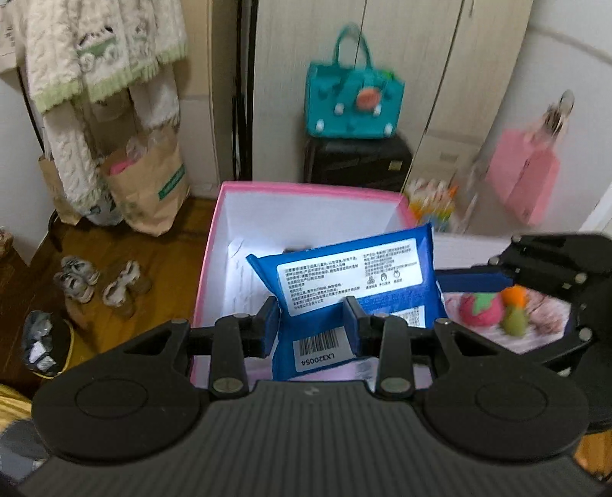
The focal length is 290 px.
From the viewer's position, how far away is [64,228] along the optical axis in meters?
1.101

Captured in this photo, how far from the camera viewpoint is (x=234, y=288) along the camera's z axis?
335 mm

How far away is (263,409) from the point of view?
5.1 centimetres

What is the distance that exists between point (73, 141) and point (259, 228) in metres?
0.636

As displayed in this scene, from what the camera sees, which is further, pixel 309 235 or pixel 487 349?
pixel 309 235

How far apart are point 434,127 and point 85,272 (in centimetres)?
159.9

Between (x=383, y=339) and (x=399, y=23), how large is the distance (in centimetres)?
102.9

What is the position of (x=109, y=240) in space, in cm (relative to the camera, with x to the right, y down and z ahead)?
(-94.2, 2.2, 112.0)

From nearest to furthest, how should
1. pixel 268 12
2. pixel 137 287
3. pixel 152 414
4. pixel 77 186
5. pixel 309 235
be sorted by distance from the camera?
pixel 152 414 < pixel 309 235 < pixel 77 186 < pixel 268 12 < pixel 137 287

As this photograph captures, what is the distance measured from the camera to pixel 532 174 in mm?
764

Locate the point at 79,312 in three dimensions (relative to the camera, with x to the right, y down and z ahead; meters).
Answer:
(-0.909, 0.307, 0.833)

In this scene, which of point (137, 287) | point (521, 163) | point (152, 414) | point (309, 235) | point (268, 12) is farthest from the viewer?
point (137, 287)

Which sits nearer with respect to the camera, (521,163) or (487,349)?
(487,349)

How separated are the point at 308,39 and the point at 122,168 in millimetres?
758

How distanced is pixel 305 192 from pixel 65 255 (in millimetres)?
1368

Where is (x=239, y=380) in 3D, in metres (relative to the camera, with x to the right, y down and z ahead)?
(-0.017, 0.036, 0.063)

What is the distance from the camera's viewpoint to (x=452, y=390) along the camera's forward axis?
0.053 m

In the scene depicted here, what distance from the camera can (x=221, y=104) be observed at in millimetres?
1082

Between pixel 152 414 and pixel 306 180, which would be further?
pixel 306 180

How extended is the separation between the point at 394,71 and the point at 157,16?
83.1 centimetres

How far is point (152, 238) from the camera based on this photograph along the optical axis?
1.173 m

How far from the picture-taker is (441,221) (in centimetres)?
129.6

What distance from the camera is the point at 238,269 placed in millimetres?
354
